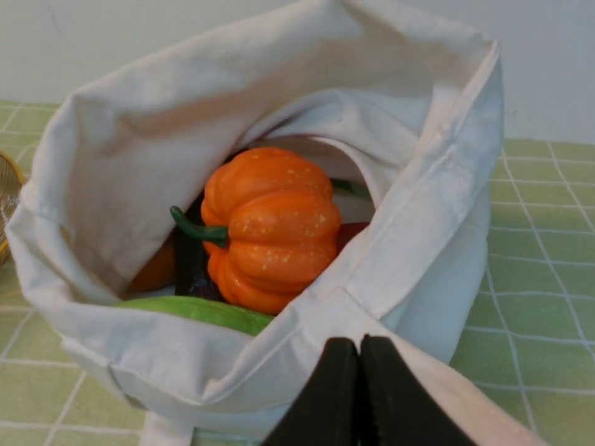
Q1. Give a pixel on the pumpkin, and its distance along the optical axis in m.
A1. x=274, y=229, 0.265 m

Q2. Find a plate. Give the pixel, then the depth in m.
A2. not in view

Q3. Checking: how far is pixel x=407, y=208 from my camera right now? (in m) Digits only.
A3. 0.169

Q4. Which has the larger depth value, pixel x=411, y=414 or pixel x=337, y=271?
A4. pixel x=337, y=271

